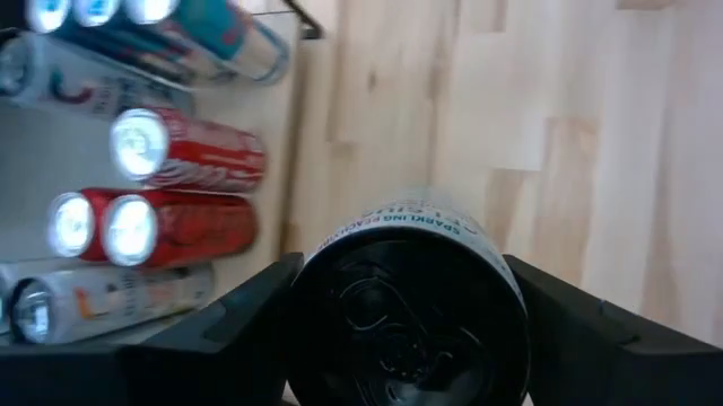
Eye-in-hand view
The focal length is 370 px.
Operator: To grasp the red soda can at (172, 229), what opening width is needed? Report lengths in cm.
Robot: The real-world width of the red soda can at (172, 229) is close to 5.9 cm.
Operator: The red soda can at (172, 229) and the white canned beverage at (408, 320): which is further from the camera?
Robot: Comparing the white canned beverage at (408, 320) and the red soda can at (172, 229), the more distant object is the red soda can.
